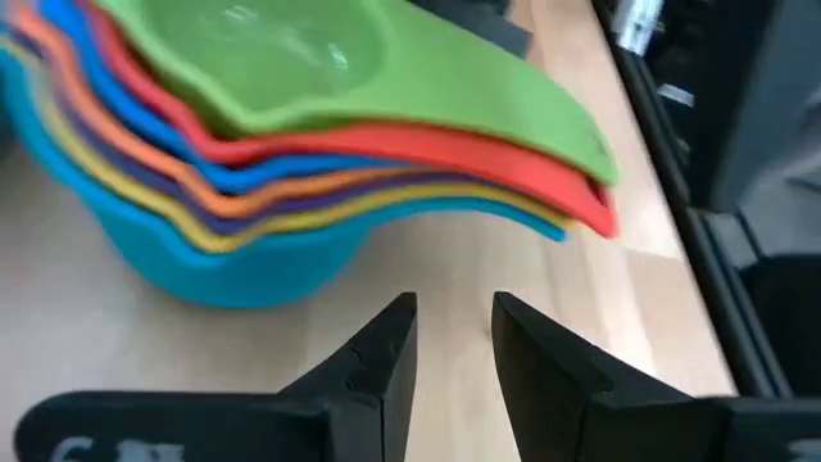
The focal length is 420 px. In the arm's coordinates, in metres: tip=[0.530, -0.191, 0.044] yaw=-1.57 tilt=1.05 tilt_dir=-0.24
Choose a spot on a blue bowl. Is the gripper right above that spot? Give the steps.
Blue bowl: pixel (235, 181)
Spot straight below the gripper: (403, 355)
Offset right in the image ≈ -0.056 m
Offset up in the image ≈ 0.005 m
Image right, in the arm's axes = (cos(yaw), sin(yaw)) = (cos(-1.57), sin(-1.57)) = (0.001, -1.000)
Image up, in the arm's axes = (-sin(yaw), cos(yaw)) = (1.000, 0.001)
Move = offset right × image right + offset up × image up = -0.056 × (0.001, -1.000) + 0.005 × (1.000, 0.001) = (0.005, 0.056) m
Goal = tip + move = (0.530, -0.191) + (0.005, 0.056) = (0.535, -0.135) m
Length of the move = √(0.005² + 0.056²) = 0.056 m
Lined up (within 0.02 m)? 0.056 ≥ 0.02, so no
